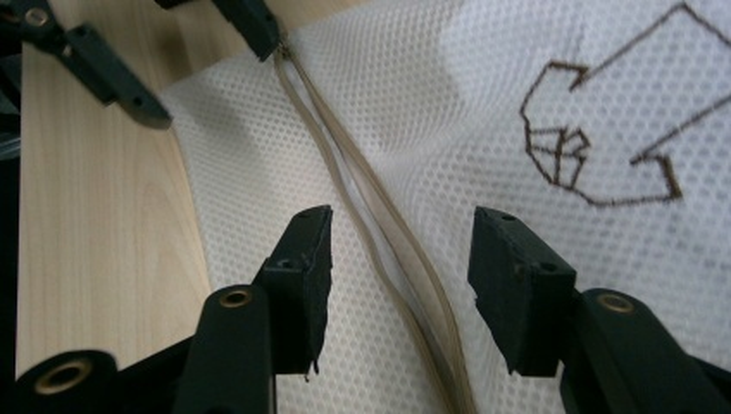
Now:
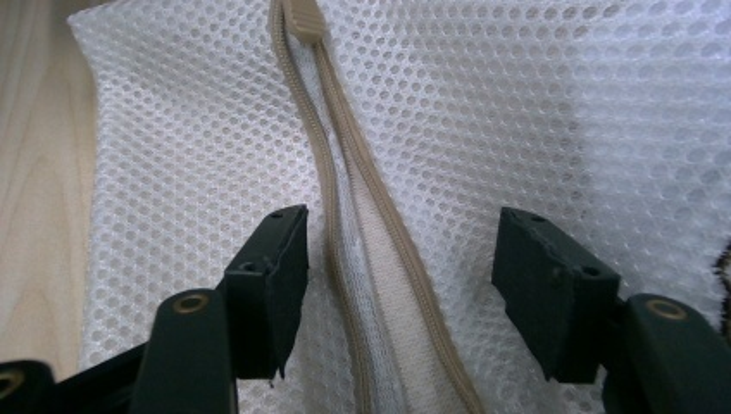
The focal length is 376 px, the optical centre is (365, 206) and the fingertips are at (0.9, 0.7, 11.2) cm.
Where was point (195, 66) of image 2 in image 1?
[236, 106]
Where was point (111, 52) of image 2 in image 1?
[184, 109]
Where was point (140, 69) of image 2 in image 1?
[203, 115]
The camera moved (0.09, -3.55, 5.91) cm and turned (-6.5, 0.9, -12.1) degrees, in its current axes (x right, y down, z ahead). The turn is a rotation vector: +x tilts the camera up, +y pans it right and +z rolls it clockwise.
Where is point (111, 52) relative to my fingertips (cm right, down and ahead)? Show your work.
Same point in image 1: (184, 109)
Lens distortion: small
With the camera's turn undone = (184, 109) rotated by (6.5, -0.9, 12.1) degrees = (199, 22)
Disparity in x = 199 − 111 = 88 px
Pixels from centre = 199 − 365 = -166 px
Depth = (focal length × move right − pixels from centre × move ahead) / disparity = (376 × 0.09 − (-166) × 5.91) / 88 = (33.84 − (-981.06)) / 88 = 1014.9 / 88 = 11.5 cm
Right of the camera ≈ -7.9 cm
Down from the camera ≈ -4.8 cm
Offset = (right, down, depth) − fingertips = (-7.9, -4.8, 11.5) − (0.9, 0.7, 11.2) = (-8.8, -5.5, 0.3) cm
Between the fingers? no
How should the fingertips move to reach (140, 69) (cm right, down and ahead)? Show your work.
Same point in image 1: (203, 115)
Lens distortion: small
With the camera's turn undone = (203, 115) rotated by (6.5, -0.9, 12.1) degrees = (218, 33)
Disparity in x = 218 − 140 = 78 px
Pixels from centre = 218 − 365 = -147 px
Depth = (focal length × move right − pixels from centre × move ahead) / disparity = (376 × 0.09 − (-147) × 5.91) / 78 = (33.84 − (-868.77)) / 78 = 902.61 / 78 = 11.6 cm
Right of the camera = (x − centre x) × depth / focal length = (140 − 365) × 11.6 / 376 = -6.9 cm
Down from the camera = (y − centre y) × depth / focal length = (69 − 206) × 11.6 / 376 = -4.2 cm
Offset = (right, down, depth) − fingertips = (-6.9, -4.2, 11.6) − (0.9, 0.7, 11.2) = (-7.8, -4.9, 0.4) cm
Between the fingers? no
